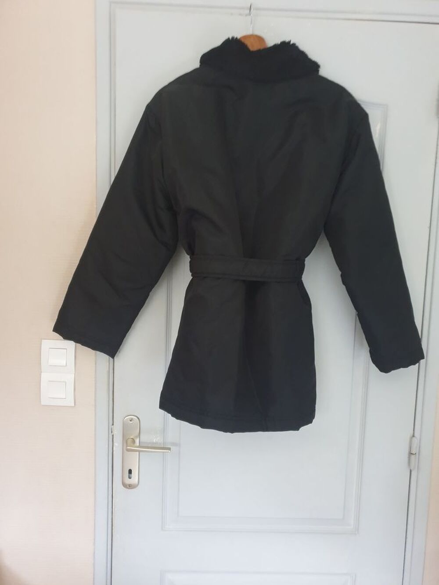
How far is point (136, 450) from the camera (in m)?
1.001
